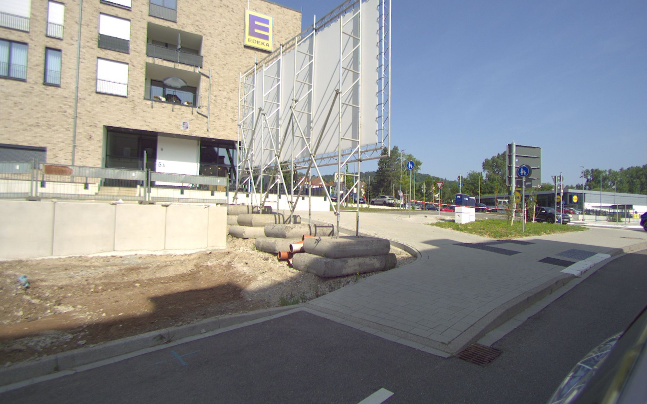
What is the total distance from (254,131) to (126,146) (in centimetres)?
2988

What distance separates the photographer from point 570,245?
1028 centimetres

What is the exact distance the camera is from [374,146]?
22.2ft

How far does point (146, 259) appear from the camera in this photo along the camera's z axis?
7.06 metres

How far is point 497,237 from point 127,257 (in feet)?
36.0

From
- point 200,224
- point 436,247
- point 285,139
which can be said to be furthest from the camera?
point 285,139

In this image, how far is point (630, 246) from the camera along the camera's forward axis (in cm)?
1045

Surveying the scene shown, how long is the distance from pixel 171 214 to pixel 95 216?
146cm

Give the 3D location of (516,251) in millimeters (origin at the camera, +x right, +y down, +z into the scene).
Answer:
(5209, 1347, 8812)

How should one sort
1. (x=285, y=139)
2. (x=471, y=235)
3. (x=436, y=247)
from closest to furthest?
1. (x=436, y=247)
2. (x=285, y=139)
3. (x=471, y=235)

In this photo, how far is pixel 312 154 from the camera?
727cm

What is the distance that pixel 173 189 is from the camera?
2235cm

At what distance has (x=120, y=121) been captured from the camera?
78.4ft

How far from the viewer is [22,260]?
18.7 ft

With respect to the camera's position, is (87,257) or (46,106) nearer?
(87,257)

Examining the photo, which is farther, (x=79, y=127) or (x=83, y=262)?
(x=79, y=127)

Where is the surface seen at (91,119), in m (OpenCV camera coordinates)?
(-15.74, -5.22, 23.12)

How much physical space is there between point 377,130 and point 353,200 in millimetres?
32792

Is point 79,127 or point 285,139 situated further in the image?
point 79,127

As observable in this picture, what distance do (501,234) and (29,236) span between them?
1329 centimetres

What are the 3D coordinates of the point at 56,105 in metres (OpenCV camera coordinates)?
(-17.49, -5.92, 22.26)

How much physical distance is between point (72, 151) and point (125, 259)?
813 inches

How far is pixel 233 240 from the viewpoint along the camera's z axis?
28.7 feet
